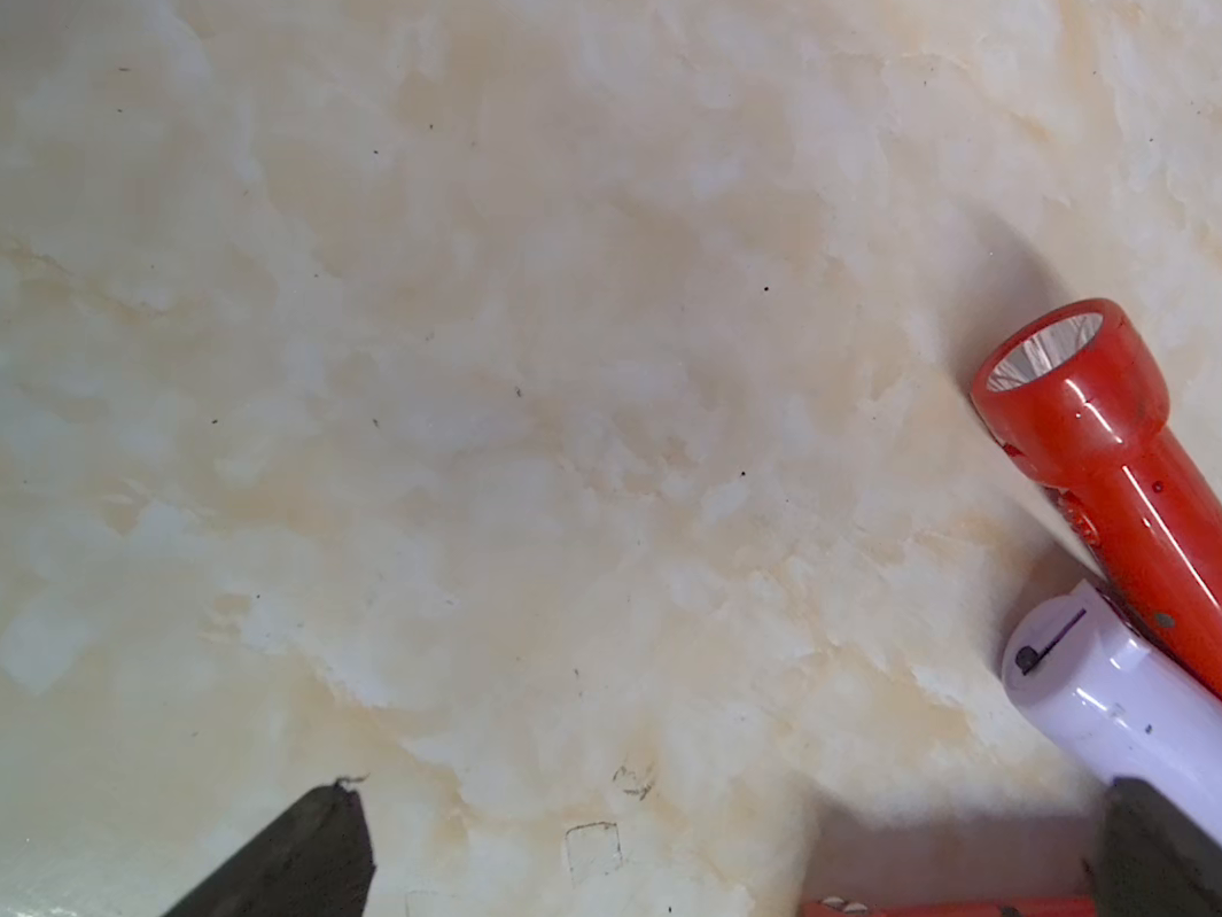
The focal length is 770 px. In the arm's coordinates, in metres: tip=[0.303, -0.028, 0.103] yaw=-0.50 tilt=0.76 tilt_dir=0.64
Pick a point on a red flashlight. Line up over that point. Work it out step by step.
Red flashlight: at (1072, 394)
Spot straight below the gripper: (572, 714)
Gap right in the image ≈ 0.118 m
Gap up in the image ≈ 0.072 m
Image right, in the arm's axes = (cos(yaw), sin(yaw)) = (cos(-0.50), sin(-0.50)) = (0.878, -0.479)
Image up, in the arm's axes = (-sin(yaw), cos(yaw)) = (0.479, 0.878)
Move = gap right × image right + gap up × image up = 0.118 × (0.878, -0.479) + 0.072 × (0.479, 0.878) = (0.138, 0.007) m
Goal = tip + move = (0.303, -0.028) + (0.138, 0.007) = (0.441, -0.021) m
Length of the move = √(0.138² + 0.007²) = 0.138 m
Lined up already (within 0.02 m)? 0.138 ≥ 0.02, so no
